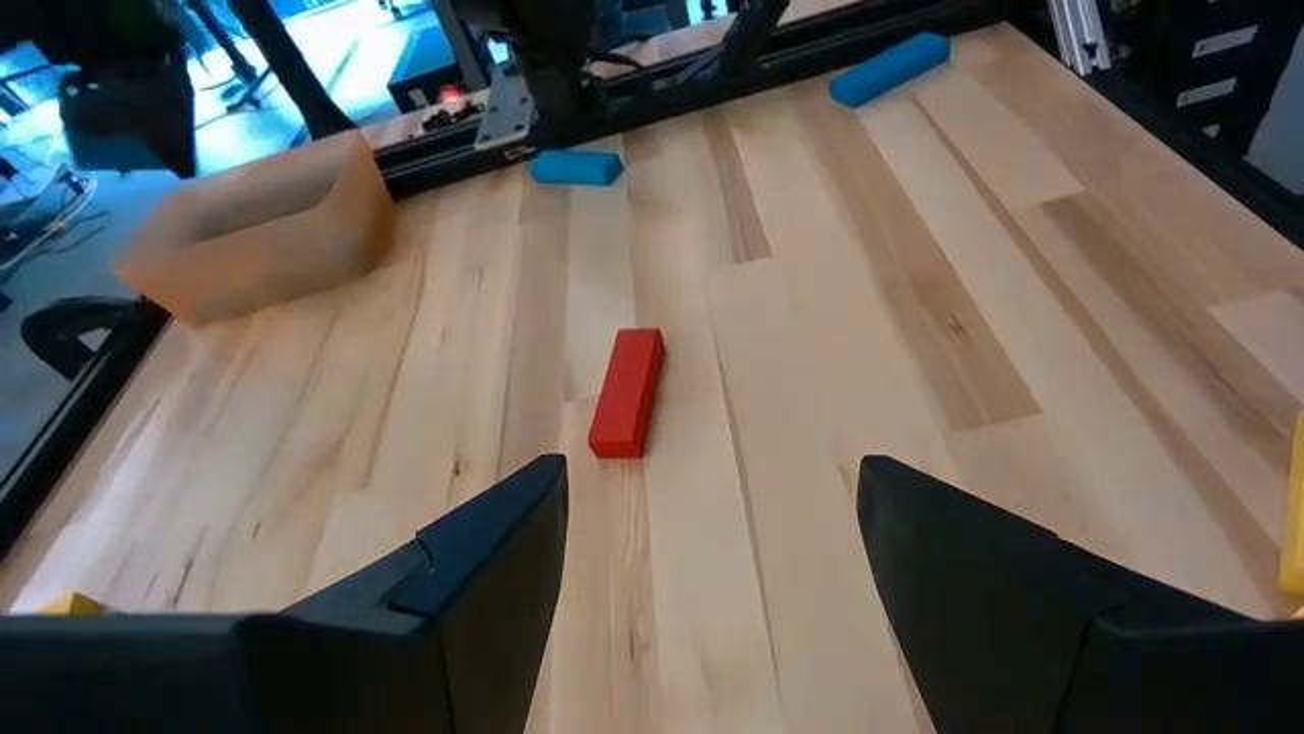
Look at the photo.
Q1. will need to grip the red block at 626,392, how wide is it
(in centimetres)
A1. I'd say 2.8cm.

Q2. Please report the distance between the lens and the wooden worktop. (in centimetres)
A2. 32.9cm from the camera.

Q3. The red block at 626,392 — depth, in centimetres?
A3. It's roughly 33.1cm from the lens.

Q4. Camera-to-blue block at 577,168 range, in centimetres?
A4. I'd estimate 50.8cm.

